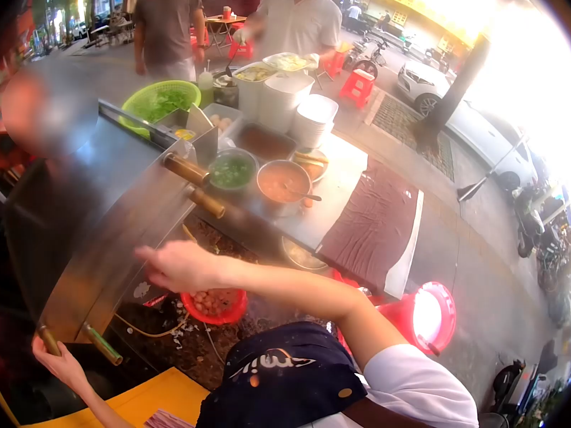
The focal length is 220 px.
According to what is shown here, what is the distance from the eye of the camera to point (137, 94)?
0.71 m

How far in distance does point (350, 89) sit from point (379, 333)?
377.3 cm

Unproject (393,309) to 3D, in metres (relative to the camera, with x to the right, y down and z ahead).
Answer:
(0.545, 0.476, 0.934)

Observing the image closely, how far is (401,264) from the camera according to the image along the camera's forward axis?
760 mm

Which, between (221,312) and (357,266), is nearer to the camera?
(357,266)

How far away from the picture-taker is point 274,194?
0.70 metres

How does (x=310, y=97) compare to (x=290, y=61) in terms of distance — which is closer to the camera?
(x=290, y=61)

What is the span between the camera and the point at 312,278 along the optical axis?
0.32m

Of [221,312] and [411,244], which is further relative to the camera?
[221,312]

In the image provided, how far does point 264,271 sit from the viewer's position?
29.1 cm

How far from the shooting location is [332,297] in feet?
0.95

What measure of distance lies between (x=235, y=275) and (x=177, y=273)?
0.253ft

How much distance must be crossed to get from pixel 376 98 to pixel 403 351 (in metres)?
4.30

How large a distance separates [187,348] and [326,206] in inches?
46.83

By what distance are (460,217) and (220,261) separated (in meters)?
3.31

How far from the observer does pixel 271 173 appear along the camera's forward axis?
717 mm

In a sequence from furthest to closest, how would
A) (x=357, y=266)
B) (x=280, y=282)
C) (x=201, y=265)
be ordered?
(x=357, y=266) > (x=280, y=282) > (x=201, y=265)

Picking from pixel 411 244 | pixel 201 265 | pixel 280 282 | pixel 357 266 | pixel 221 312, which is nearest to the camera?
pixel 201 265

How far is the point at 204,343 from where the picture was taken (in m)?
1.16

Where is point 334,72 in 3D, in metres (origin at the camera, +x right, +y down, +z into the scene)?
(0.997, -2.807, 3.638)

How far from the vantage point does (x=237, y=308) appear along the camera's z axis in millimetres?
1032

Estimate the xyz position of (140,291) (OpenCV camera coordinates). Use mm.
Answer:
(-600, 320, 725)

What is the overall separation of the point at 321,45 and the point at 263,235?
1092 millimetres
